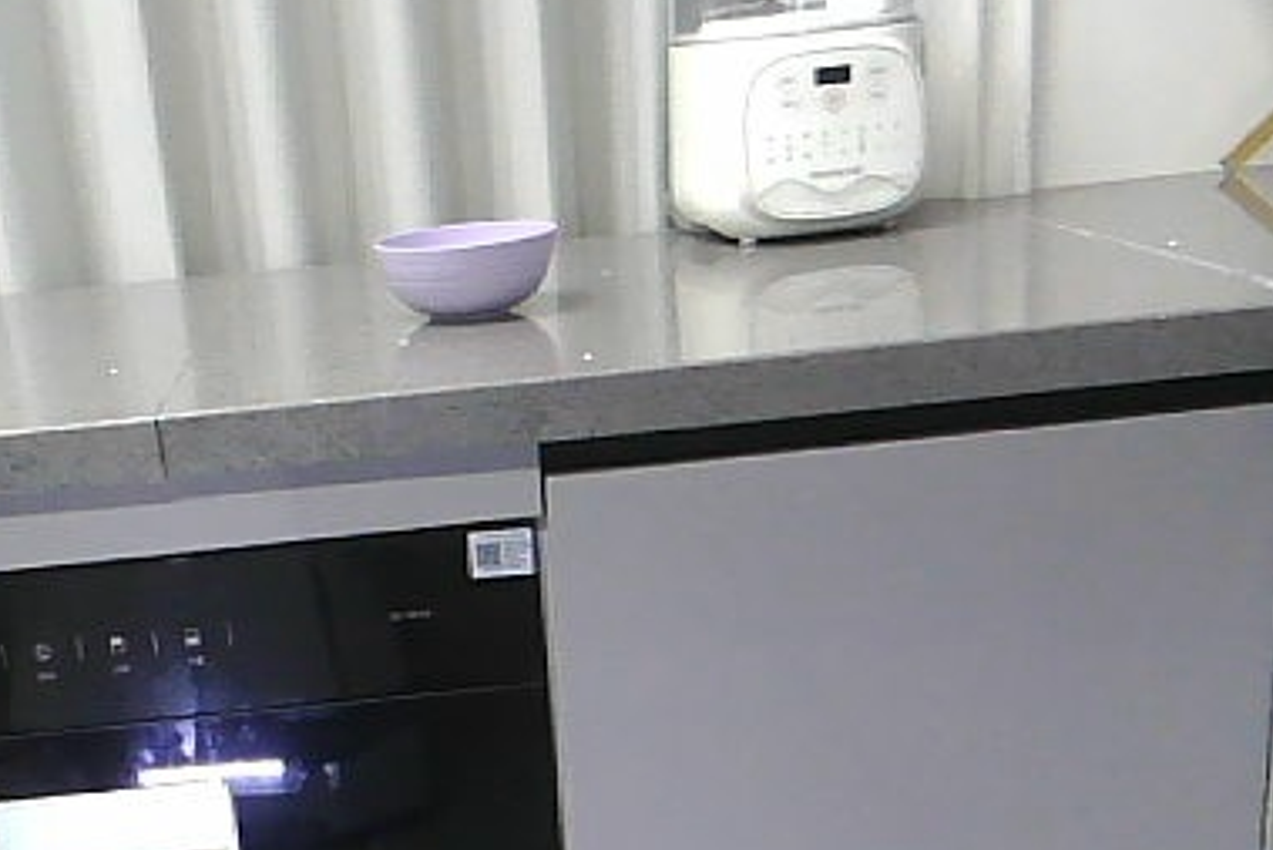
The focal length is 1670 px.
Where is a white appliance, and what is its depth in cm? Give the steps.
Location: (794, 85)
Endpoints: (670, 53), (918, 53)
Span in the image = 918 - 670 = 248 px
True span ≈ 20.4 cm
Depth = focal length × true span / span in the image = 1670 × 20.4 / 248 = 137.4 cm
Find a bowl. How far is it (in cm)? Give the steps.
Location: (451, 270)
Endpoints: (385, 274), (546, 266)
Span in the image = √((546 - 385)² + (274 - 266)²) = 161 px
True span ≈ 11.5 cm
Depth = focal length × true span / span in the image = 1670 × 11.5 / 161 = 119.3 cm
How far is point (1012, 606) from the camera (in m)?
1.066
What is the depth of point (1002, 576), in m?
1.059
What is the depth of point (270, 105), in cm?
155.4
